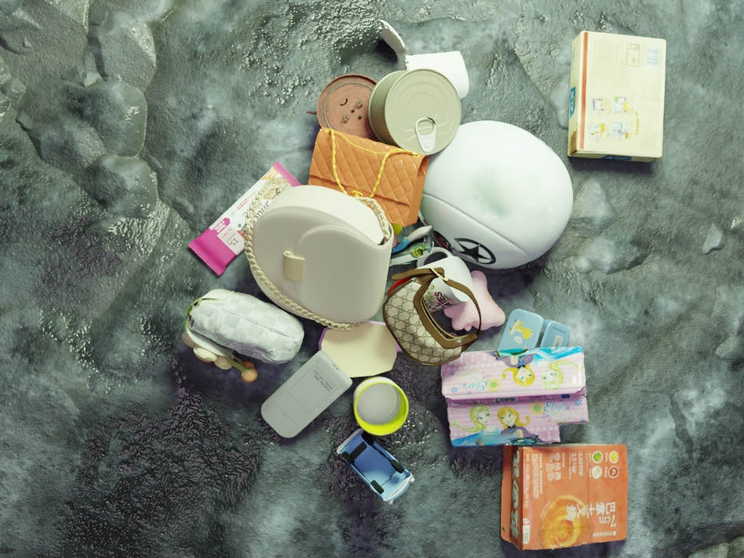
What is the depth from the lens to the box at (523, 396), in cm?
115.7
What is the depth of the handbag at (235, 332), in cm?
111.8
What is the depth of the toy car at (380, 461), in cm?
113.1
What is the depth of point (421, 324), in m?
1.08
